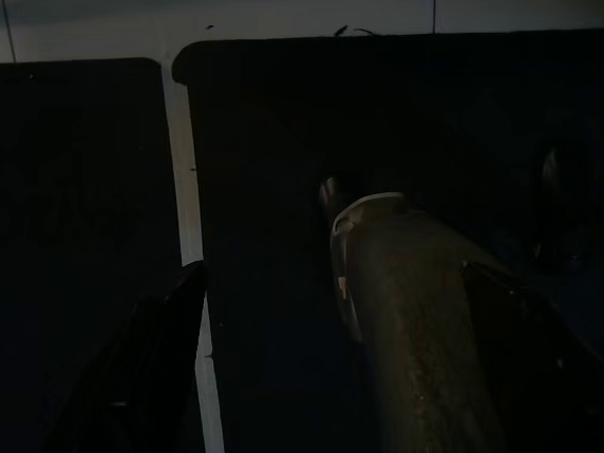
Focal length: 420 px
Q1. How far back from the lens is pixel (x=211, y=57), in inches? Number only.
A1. 19.5

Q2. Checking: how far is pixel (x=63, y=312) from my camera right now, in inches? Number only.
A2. 21.7

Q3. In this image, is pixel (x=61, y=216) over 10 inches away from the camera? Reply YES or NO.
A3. YES

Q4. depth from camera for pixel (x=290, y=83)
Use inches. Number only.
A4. 19.8

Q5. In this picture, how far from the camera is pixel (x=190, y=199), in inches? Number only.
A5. 20.7

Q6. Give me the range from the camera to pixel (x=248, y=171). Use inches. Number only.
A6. 20.5

